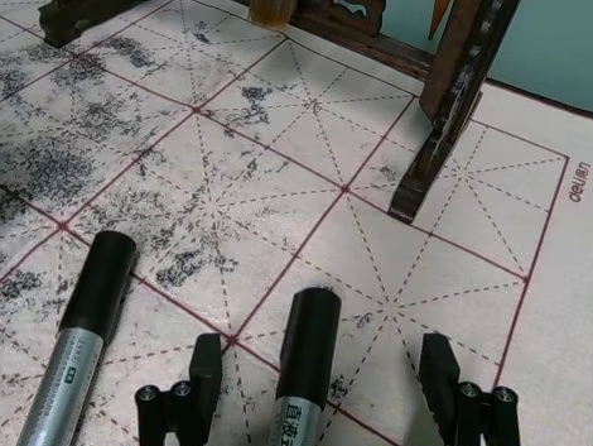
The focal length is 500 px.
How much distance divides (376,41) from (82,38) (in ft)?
0.667

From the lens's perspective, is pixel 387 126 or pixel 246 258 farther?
pixel 387 126

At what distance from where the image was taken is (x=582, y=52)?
29.8 cm

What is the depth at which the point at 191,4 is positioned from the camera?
359 millimetres

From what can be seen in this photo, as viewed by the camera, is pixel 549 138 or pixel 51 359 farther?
pixel 549 138

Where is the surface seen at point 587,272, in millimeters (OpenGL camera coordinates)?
(141, -24, -240)

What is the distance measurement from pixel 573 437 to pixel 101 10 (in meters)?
0.358

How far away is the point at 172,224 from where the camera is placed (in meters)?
0.241

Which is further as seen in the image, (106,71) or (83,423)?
(106,71)

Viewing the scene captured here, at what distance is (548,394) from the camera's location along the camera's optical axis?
20.3 centimetres

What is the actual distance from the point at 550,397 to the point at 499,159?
136 millimetres

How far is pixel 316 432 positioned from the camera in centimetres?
17.9

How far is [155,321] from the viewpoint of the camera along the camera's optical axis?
0.690ft

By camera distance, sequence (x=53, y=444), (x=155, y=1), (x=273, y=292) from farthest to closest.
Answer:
(x=155, y=1) → (x=273, y=292) → (x=53, y=444)

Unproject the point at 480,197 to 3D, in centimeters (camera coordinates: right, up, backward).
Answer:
(9.9, 1.4, -26.7)

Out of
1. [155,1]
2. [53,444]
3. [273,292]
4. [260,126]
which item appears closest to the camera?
[53,444]

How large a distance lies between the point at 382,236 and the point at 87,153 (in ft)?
0.528

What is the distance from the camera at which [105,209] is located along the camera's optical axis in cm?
24.2

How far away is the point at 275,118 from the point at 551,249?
0.165 m

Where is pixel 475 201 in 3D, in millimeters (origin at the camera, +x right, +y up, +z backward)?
(95, 12, -265)

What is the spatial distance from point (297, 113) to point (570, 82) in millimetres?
179

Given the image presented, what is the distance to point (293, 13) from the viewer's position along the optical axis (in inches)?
10.09

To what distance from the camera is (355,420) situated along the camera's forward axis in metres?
0.193
